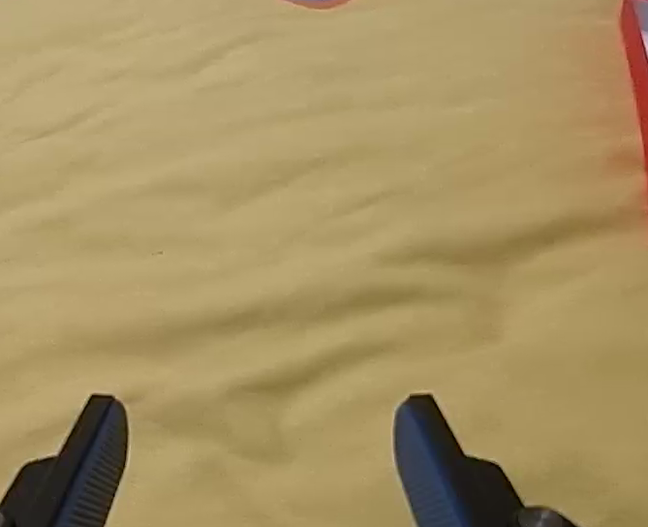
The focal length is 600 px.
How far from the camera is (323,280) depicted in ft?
0.847

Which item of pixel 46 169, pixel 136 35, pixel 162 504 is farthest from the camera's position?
pixel 136 35

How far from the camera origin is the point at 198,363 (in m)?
0.240

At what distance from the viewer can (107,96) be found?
0.354 meters

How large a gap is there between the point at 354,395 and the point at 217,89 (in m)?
0.209

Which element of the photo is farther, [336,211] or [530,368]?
[336,211]

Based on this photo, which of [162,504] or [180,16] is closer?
[162,504]

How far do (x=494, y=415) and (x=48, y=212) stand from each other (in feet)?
0.817

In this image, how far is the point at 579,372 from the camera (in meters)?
0.215

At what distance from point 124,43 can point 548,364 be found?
1.142 ft

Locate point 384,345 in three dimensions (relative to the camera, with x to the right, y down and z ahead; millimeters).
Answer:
(24, 33, 238)

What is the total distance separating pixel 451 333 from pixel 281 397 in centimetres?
7.4

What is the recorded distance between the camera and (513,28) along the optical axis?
0.364 meters

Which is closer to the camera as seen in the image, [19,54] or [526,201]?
[526,201]

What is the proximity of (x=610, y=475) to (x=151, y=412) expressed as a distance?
7.03 inches

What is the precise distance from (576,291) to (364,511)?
0.432 ft

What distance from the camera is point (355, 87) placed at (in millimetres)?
333

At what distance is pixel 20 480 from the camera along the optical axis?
8.4 centimetres

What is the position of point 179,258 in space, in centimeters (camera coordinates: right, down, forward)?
(-6.7, -0.2, 27.3)

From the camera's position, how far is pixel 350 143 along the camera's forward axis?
305 mm

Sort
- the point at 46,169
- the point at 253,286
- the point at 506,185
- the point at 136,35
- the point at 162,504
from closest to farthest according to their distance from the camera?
the point at 162,504, the point at 253,286, the point at 506,185, the point at 46,169, the point at 136,35

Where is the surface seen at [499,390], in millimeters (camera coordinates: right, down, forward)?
(67, 48, 216)

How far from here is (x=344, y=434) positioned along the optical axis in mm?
216
